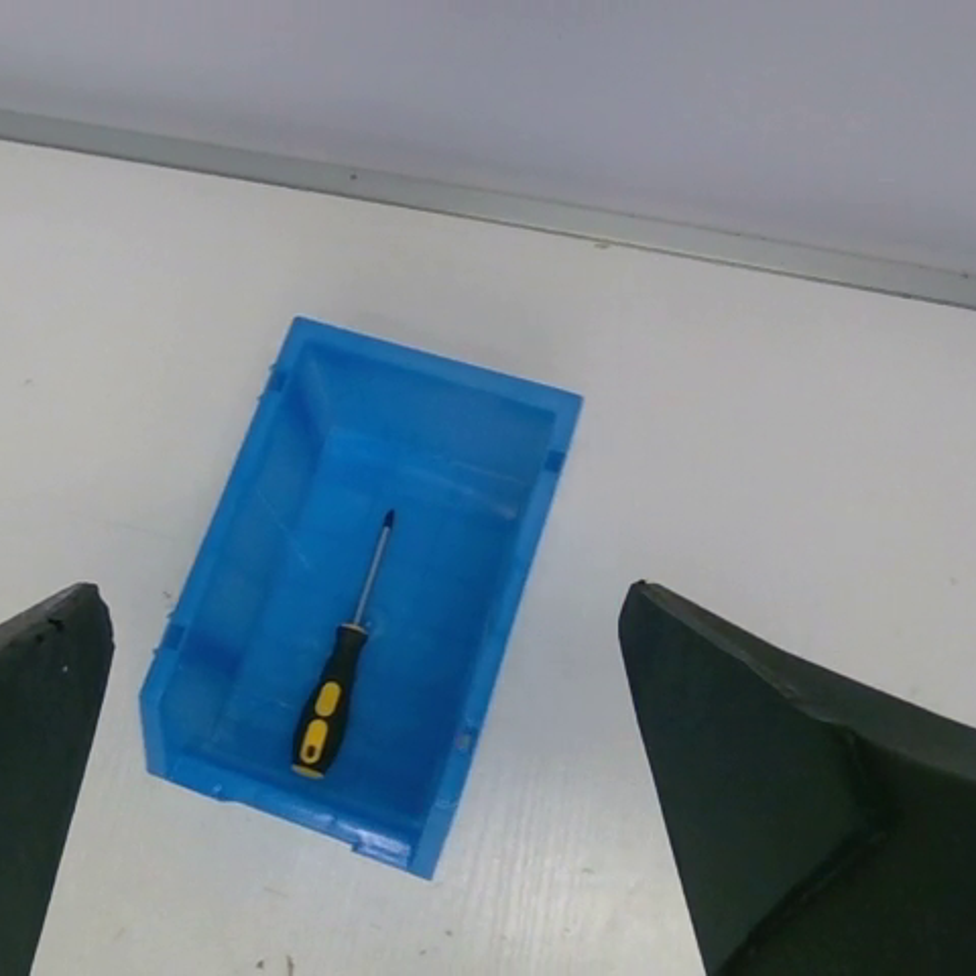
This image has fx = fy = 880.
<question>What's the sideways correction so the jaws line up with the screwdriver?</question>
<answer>Left 0.027 meters.</answer>
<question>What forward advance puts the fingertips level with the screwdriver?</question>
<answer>0.125 meters.</answer>
